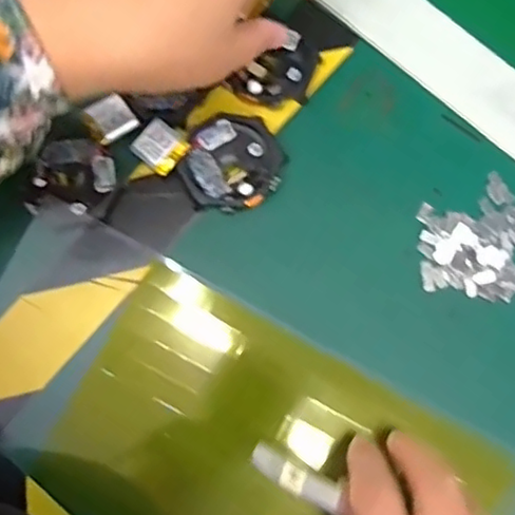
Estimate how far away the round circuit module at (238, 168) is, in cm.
34.6
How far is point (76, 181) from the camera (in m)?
0.34
